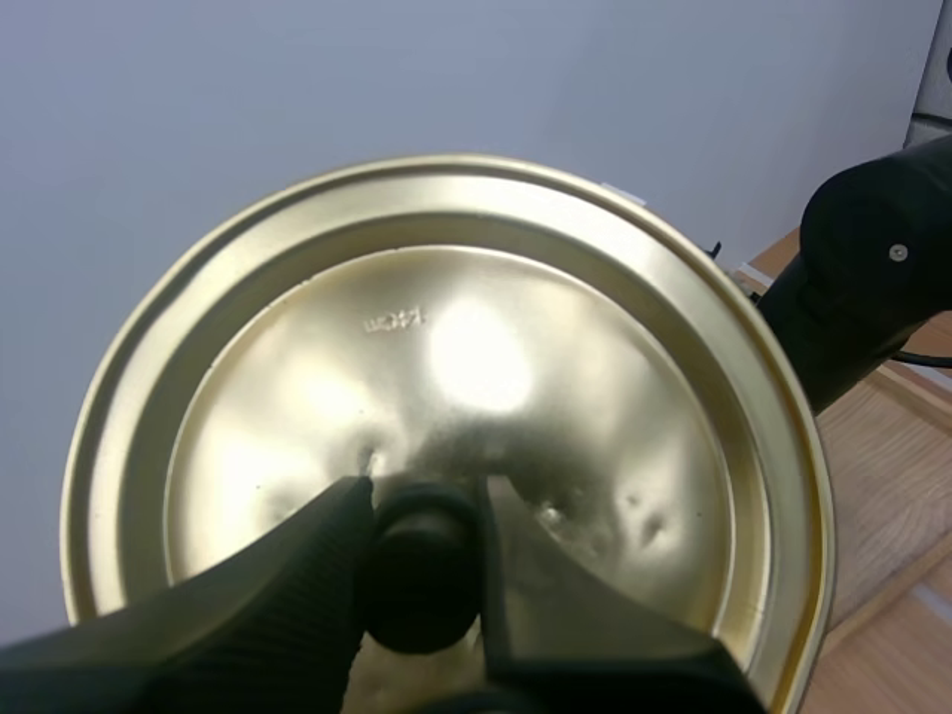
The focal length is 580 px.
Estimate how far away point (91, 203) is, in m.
0.289
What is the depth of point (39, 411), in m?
0.335
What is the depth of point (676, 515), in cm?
13.3
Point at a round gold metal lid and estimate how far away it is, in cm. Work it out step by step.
Pixel: (454, 319)
Edge pixels: (101, 365), (821, 457)
Apparent size = √((821 - 101)² + (457 - 365)²) = 726 px
Physical size ≈ 15.7 cm
Distance from the camera = focal length · physical size / apparent size = 580 · 15.7 / 726 = 12.5 cm
